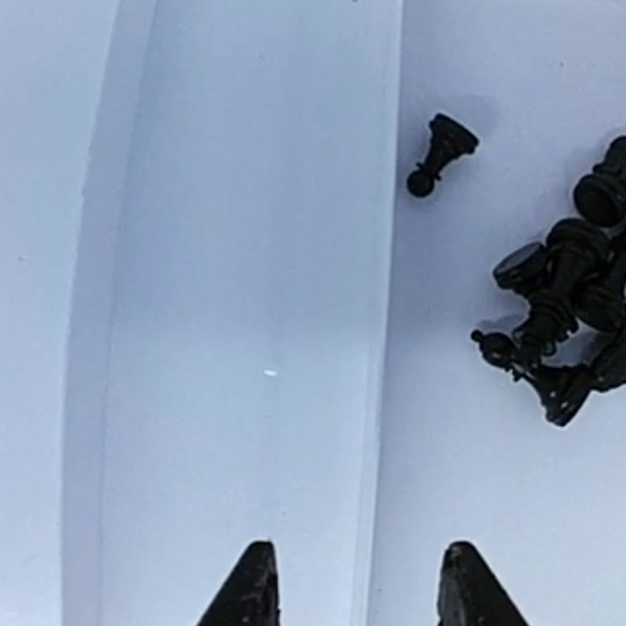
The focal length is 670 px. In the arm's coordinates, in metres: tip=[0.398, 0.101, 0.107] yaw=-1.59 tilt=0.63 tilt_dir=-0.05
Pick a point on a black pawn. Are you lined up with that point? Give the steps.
Black pawn: at (454, 141)
Spot straight below the gripper: (354, 479)
Offset right in the image ≈ 0.030 m
Offset up in the image ≈ 0.096 m
Image right, in the arm's axes = (cos(yaw), sin(yaw)) = (cos(-1.59), sin(-1.59)) = (-0.019, -1.000)
Image up, in the arm's axes = (-sin(yaw), cos(yaw)) = (1.000, -0.019)
Move = offset right × image right + offset up × image up = 0.030 × (-0.019, -1.000) + 0.096 × (1.000, -0.019) = (0.095, -0.032) m
Goal = tip + move = (0.398, 0.101) + (0.095, -0.032) = (0.493, 0.069) m
Length of the move = √(0.095² + (-0.032)²) = 0.100 m
Lined up (within 0.02 m)? 0.100 ≥ 0.02, so no
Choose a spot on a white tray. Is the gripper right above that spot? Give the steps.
White tray: at (147, 317)
Spot straight below the gripper: (354, 479)
Offset right in the image ≈ -0.061 m
Offset up in the image ≈ 0.047 m
Image right, in the arm's axes = (cos(yaw), sin(yaw)) = (cos(-1.59), sin(-1.59)) = (-0.019, -1.000)
Image up, in the arm's axes = (-sin(yaw), cos(yaw)) = (1.000, -0.019)
Move = offset right × image right + offset up × image up = -0.061 × (-0.019, -1.000) + 0.047 × (1.000, -0.019) = (0.048, 0.060) m
Goal = tip + move = (0.398, 0.101) + (0.048, 0.060) = (0.446, 0.161) m
Length of the move = √(0.048² + 0.060²) = 0.077 m
Lined up (within 0.02 m)? 0.077 ≥ 0.02, so no
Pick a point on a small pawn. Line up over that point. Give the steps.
Small pawn: at (599, 302)
Spot straight below the gripper: (354, 479)
Offset right in the image ≈ 0.070 m
Offset up in the image ≈ 0.047 m
Image right, in the arm's axes = (cos(yaw), sin(yaw)) = (cos(-1.59), sin(-1.59)) = (-0.019, -1.000)
Image up, in the arm's axes = (-sin(yaw), cos(yaw)) = (1.000, -0.019)
Move = offset right × image right + offset up × image up = 0.070 × (-0.019, -1.000) + 0.047 × (1.000, -0.019) = (0.046, -0.071) m
Goal = tip + move = (0.398, 0.101) + (0.046, -0.071) = (0.444, 0.030) m
Length of the move = √(0.046² + (-0.071)²) = 0.085 m
Lined up before the move (within 0.02 m)? 0.085 ≥ 0.02, so no
